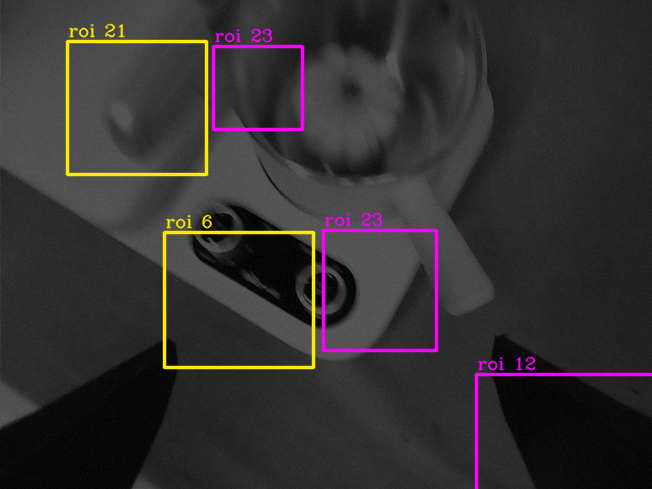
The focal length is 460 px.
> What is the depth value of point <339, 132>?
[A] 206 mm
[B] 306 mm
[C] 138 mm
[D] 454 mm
B
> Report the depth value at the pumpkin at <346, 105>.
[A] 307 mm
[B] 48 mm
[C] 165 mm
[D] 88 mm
A
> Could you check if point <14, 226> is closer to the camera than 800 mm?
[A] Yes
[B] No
A
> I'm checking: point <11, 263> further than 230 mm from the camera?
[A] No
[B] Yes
B
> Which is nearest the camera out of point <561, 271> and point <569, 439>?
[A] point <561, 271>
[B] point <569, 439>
B
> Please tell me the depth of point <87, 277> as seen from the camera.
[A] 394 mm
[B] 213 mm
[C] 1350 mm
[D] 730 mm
A
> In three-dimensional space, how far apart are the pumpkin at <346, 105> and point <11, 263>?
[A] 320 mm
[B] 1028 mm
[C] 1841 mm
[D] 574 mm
A
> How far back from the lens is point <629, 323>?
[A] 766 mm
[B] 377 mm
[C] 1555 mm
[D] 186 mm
B
